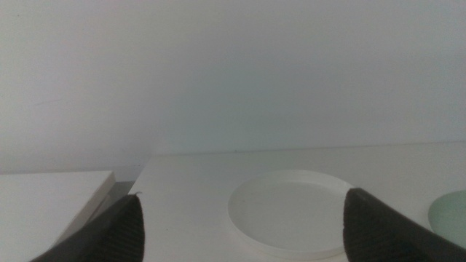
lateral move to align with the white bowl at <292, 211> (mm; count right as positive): +77
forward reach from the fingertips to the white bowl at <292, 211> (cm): 28.0
